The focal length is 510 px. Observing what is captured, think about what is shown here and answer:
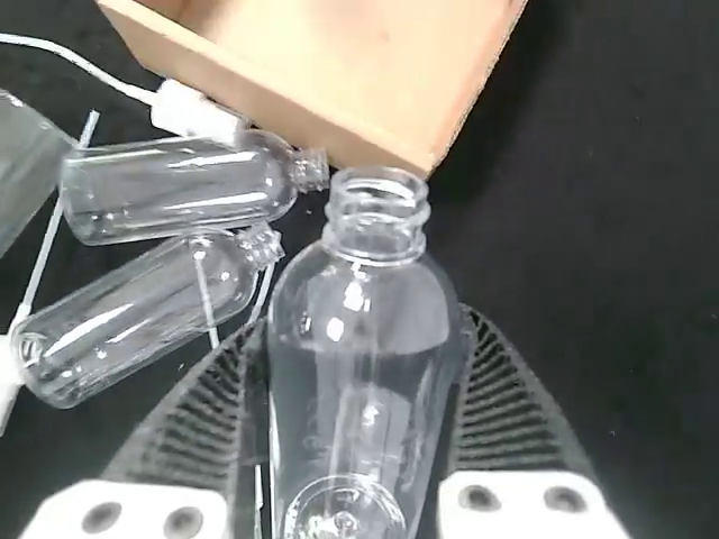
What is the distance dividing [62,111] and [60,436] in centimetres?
15.5

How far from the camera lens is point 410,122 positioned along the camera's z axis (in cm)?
26.0

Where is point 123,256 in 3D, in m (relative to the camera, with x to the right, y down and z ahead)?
(-0.110, -0.003, 0.243)

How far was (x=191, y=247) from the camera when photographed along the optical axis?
218 mm

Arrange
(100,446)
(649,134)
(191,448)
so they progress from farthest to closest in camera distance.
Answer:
(649,134)
(100,446)
(191,448)

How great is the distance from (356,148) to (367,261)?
0.376 ft

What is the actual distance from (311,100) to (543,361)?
0.521ft

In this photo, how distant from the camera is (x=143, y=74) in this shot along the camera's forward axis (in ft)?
0.85

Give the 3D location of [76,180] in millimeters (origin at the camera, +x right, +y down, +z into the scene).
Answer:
(-116, -35, 214)

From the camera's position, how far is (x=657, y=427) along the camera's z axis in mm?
239

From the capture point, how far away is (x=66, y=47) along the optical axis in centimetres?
26.1

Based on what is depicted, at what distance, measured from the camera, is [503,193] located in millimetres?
257

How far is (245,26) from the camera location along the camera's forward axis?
0.873 feet

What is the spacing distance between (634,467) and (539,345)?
0.07m

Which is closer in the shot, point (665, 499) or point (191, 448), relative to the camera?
point (191, 448)

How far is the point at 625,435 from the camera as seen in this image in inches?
9.35

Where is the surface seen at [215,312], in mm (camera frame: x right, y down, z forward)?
(-60, 21, 222)

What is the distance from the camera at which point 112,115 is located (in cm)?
25.5

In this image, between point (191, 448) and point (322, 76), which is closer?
point (191, 448)

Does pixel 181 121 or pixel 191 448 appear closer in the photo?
pixel 191 448

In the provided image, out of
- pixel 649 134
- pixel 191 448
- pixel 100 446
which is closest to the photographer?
pixel 191 448

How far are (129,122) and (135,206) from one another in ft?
0.18
